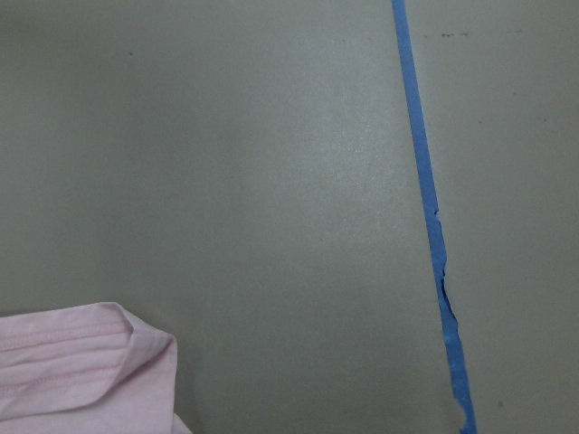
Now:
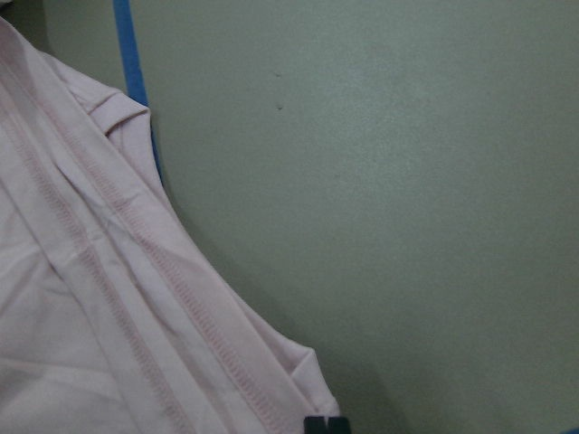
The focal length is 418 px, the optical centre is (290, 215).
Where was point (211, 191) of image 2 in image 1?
out of view
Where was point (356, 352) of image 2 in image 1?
out of view
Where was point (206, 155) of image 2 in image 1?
out of view
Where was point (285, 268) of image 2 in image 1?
out of view
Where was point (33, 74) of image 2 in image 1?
out of view
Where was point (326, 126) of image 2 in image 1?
out of view
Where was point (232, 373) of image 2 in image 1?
out of view
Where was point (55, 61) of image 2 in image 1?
out of view
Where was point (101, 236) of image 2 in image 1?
out of view
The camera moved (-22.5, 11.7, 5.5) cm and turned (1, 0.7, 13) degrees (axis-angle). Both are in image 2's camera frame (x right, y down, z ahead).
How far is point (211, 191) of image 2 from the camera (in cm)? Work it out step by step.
In image 1: out of view, so can't triangulate
Depth by eye ≈ 21.4 cm
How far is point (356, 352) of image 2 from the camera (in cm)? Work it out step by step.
In image 1: out of view, so can't triangulate
Depth by eye ≈ 18.1 cm
